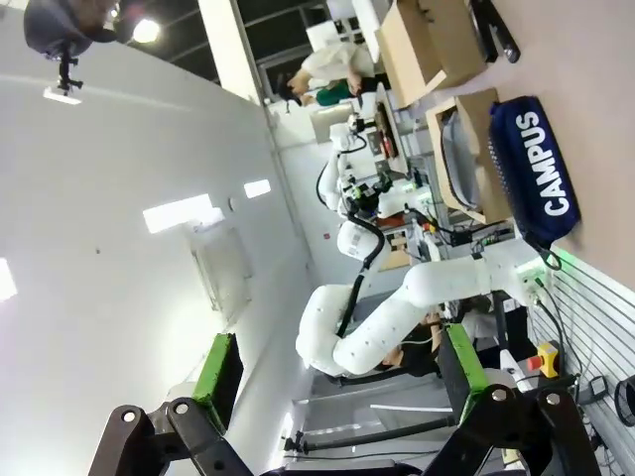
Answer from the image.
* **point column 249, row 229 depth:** 4.353 m.
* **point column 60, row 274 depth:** 1.582 m.
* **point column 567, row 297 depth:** 0.737 m.
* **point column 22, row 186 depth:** 1.404 m.
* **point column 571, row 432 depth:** 0.071 m.
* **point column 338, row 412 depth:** 4.068 m.
